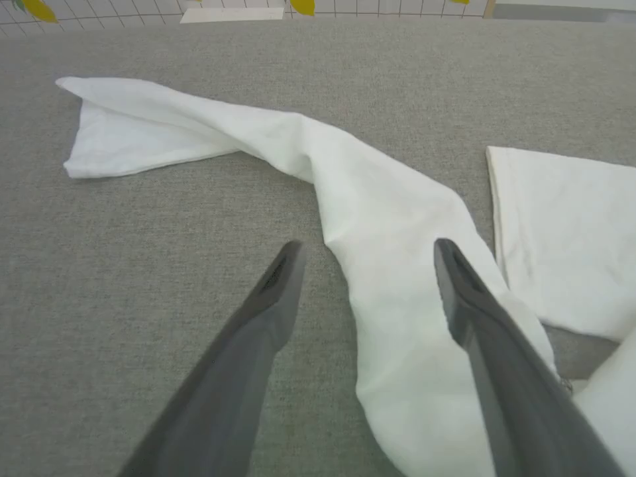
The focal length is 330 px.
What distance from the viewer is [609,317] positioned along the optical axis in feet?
0.444

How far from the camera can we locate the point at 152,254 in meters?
0.175

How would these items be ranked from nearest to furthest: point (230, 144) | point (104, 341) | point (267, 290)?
point (267, 290) → point (104, 341) → point (230, 144)

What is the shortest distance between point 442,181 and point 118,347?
7.06 inches

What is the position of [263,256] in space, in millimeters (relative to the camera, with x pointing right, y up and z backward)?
(-27, -9, -169)

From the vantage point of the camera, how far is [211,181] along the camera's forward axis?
194 mm

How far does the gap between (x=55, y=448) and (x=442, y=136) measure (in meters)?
0.242

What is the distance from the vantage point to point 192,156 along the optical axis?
0.201 meters

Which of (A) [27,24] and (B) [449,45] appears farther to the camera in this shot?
(A) [27,24]

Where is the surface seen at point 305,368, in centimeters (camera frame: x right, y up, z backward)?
(-0.5, -5.5, -14.3)

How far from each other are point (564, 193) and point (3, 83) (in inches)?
15.96

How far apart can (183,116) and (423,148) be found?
14.7 centimetres

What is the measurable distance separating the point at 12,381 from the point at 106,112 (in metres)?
0.163

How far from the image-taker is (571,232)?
0.157 meters

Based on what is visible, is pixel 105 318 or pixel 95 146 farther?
pixel 95 146

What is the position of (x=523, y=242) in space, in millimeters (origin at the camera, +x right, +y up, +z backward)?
(104, -2, -155)

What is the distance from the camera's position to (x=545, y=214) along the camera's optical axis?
16.3 cm

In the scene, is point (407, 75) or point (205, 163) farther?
point (407, 75)

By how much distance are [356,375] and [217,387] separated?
0.285ft

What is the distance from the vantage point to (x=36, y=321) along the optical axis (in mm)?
165

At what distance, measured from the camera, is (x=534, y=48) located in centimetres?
23.9

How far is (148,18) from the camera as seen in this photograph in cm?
73.5

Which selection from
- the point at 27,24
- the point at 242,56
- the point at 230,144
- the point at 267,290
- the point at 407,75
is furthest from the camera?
the point at 27,24
